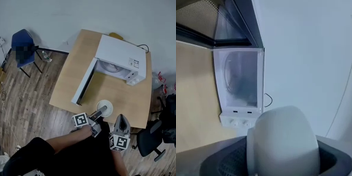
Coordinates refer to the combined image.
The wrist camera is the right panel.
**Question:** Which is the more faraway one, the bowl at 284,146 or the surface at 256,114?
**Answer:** the surface at 256,114

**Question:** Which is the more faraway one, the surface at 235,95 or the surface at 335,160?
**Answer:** the surface at 235,95

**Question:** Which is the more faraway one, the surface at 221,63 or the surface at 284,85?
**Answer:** the surface at 284,85

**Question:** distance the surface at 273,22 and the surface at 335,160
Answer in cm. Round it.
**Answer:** about 96 centimeters

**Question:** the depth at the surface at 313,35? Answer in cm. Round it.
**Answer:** about 74 centimeters

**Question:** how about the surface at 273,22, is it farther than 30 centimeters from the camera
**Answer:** yes

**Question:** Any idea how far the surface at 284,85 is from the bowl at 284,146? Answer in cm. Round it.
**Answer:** about 90 centimeters

